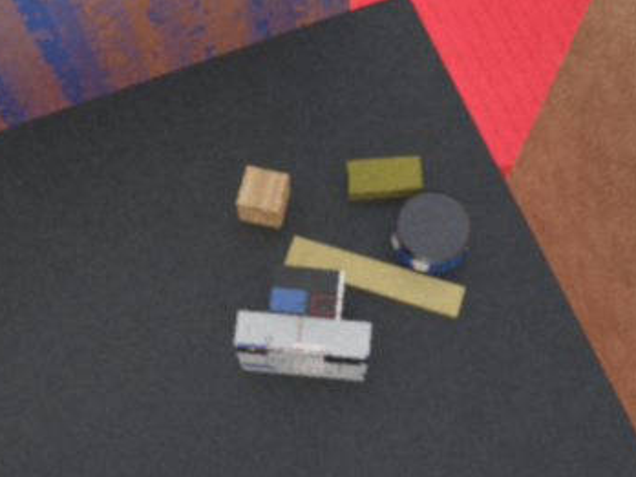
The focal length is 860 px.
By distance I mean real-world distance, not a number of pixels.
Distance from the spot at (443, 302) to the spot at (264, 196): 22 cm
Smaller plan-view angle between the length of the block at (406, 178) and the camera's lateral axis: 4 deg
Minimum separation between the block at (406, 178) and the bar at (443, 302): 6 cm
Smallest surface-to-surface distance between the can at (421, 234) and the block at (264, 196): 12 cm
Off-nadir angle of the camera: 21 deg
